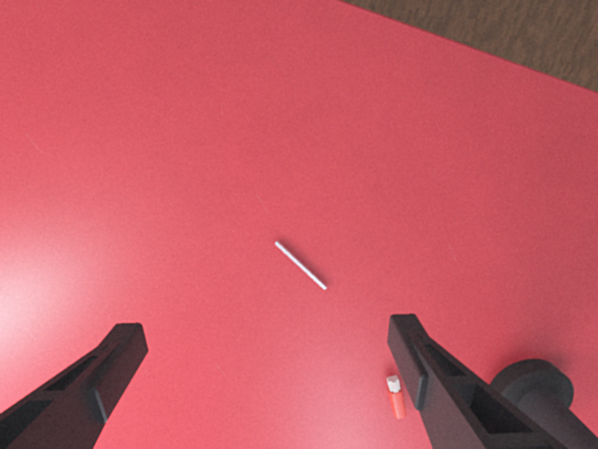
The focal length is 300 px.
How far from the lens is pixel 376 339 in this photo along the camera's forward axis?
1.065ft

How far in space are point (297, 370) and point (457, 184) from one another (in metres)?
0.26

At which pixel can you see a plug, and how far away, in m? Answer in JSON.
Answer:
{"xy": [396, 397], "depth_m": 0.335}

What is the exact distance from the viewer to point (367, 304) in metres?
0.31

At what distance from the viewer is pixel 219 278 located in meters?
0.29

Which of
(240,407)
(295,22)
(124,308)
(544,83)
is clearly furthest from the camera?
(240,407)

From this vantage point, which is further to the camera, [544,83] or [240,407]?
[240,407]

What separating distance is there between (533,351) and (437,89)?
31.3cm

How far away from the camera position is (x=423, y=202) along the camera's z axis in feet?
0.92

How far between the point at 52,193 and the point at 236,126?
6.85 inches

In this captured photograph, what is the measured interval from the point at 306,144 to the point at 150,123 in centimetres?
13.1

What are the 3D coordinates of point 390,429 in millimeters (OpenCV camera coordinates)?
(113, 254, 367)

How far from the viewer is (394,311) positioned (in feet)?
1.03

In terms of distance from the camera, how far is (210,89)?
0.24 m

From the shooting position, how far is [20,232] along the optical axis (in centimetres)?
27.1

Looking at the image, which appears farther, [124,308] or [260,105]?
[124,308]

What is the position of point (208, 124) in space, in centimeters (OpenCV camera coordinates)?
(-7.6, -8.4, 25.0)

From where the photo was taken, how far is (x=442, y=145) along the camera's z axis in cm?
26.4
